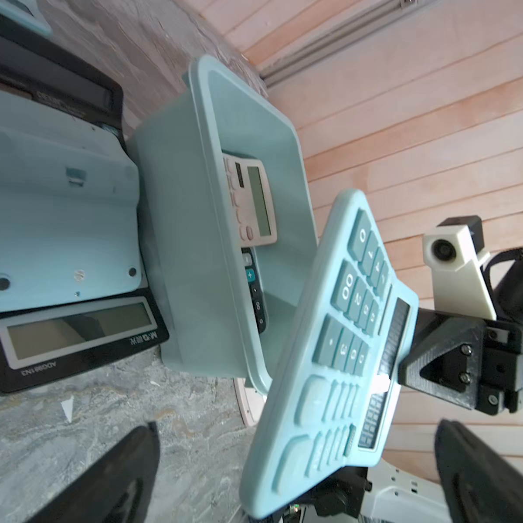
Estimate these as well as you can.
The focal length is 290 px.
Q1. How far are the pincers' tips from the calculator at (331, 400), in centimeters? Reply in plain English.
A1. The calculator at (331, 400) is located 3.0 cm from the end effector's fingertips.

